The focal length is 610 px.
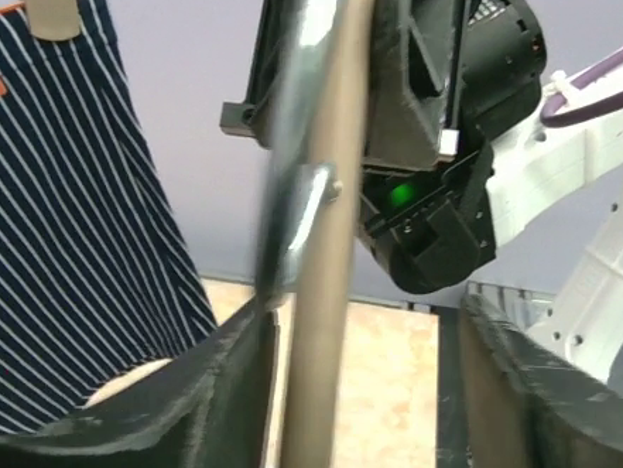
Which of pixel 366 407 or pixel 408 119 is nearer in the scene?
pixel 408 119

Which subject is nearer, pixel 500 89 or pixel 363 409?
pixel 500 89

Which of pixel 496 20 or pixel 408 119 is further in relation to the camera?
pixel 496 20

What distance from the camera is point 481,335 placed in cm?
11.4

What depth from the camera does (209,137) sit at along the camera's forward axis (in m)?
0.80

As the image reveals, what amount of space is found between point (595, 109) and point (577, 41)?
14.18 inches

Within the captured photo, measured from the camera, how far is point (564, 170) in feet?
1.12

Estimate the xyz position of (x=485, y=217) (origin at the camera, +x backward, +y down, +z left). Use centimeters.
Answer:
(-32.3, -0.9, -9.4)

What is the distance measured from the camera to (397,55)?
15.3cm

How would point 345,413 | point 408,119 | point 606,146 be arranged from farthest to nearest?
1. point 345,413
2. point 606,146
3. point 408,119

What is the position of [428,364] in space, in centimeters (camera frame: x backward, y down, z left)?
(-71.5, 15.4, -14.0)

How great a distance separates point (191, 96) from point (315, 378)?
710 mm

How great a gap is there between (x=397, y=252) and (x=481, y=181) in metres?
0.06

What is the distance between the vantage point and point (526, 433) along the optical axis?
83mm

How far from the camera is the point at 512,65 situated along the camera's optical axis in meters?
0.29

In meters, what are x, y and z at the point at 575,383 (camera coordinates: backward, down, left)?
(-0.089, 0.023, -0.040)

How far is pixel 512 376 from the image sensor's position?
9.1 centimetres

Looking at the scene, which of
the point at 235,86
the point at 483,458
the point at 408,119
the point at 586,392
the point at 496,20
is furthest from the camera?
the point at 235,86

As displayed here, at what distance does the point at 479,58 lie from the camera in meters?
0.28

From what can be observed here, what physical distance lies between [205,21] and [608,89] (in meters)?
0.51

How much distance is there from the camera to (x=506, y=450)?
0.09 meters

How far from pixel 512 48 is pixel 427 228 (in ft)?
0.32

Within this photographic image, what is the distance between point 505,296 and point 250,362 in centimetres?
77.4
